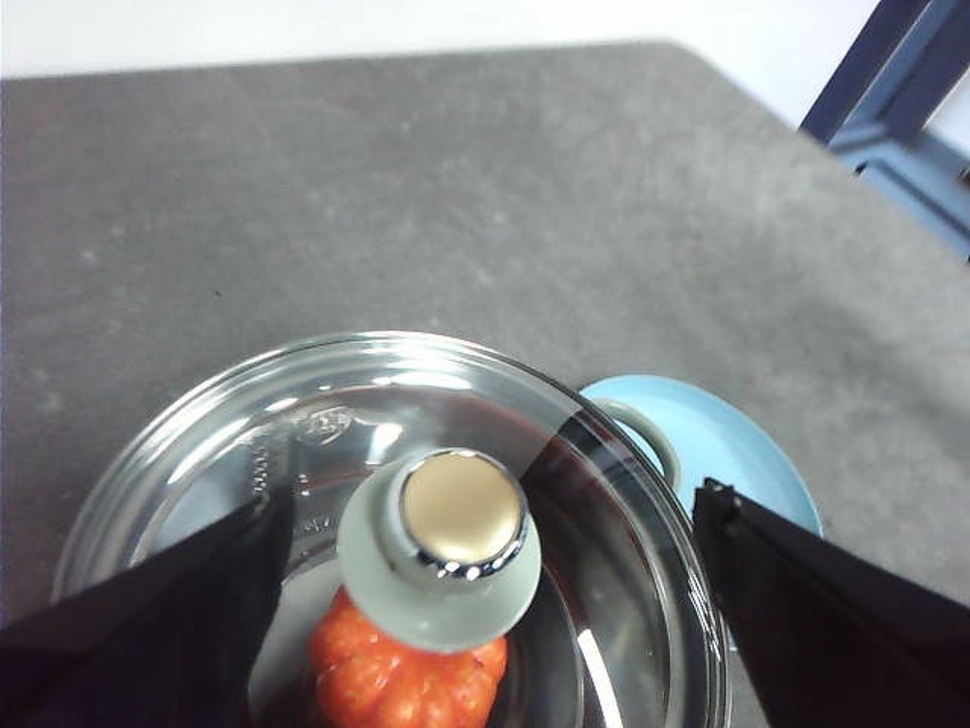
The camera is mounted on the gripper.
In reality, the green knob at 440,546 is 2.5 inches wide.
From the lens, the green knob at 440,546 is about 8.2 inches away.
The camera is separated from the orange pumpkin at 408,675 by 9.8 inches.
